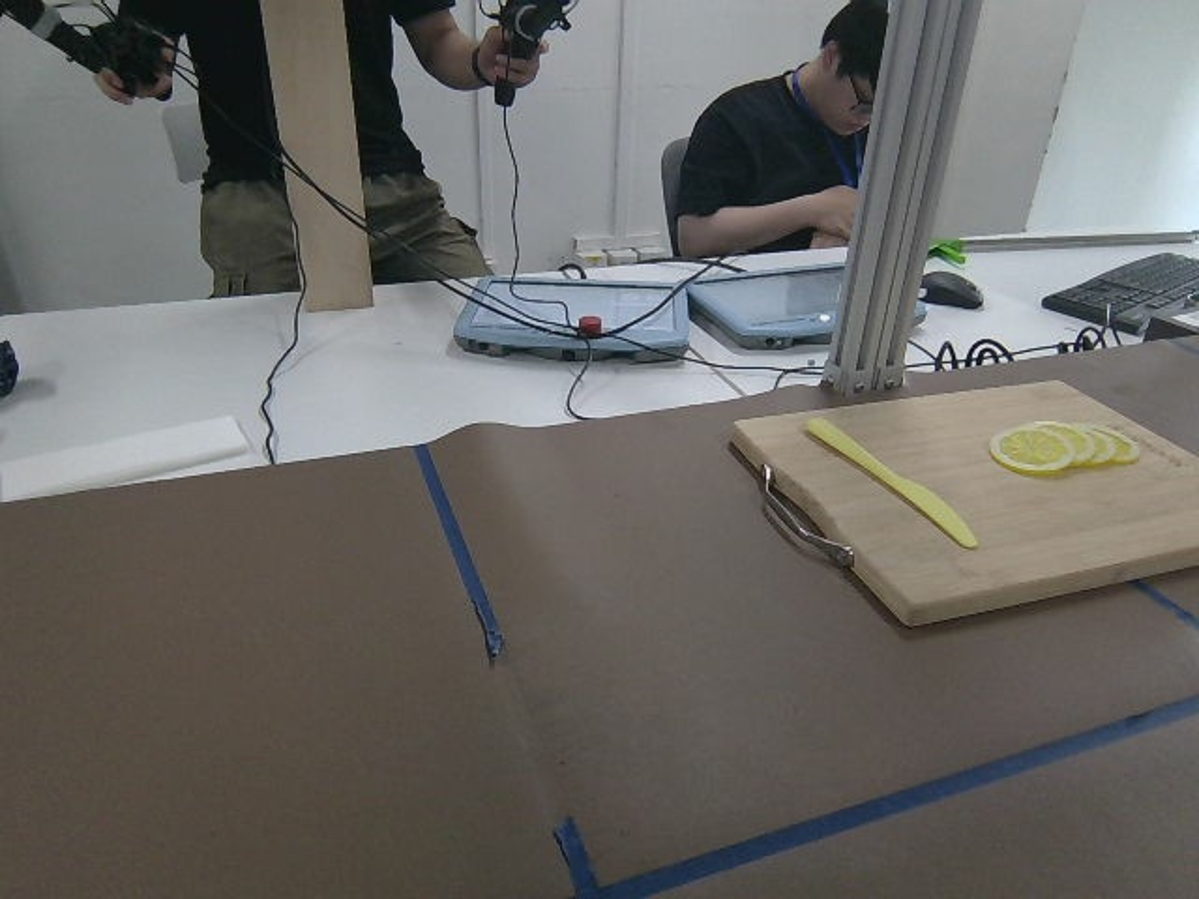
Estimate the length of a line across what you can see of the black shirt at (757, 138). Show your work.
True size ≈ 23.7 cm
Edge pixels: (745, 85), (772, 200)
Size in pixels = sqrt((772 - 745)^2 + (200 - 85)^2) = 118 px
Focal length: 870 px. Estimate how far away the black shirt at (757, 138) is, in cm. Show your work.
Depth = focal length * true size / size in pixels = 870 * 23.7 / 118 = 174.7 cm
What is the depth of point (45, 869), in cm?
35.8
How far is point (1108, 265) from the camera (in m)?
1.504
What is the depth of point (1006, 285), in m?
1.386
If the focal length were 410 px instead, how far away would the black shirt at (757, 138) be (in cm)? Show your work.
Depth = focal length * true size / size in pixels = 410 * 23.7 / 118 = 82.3 cm
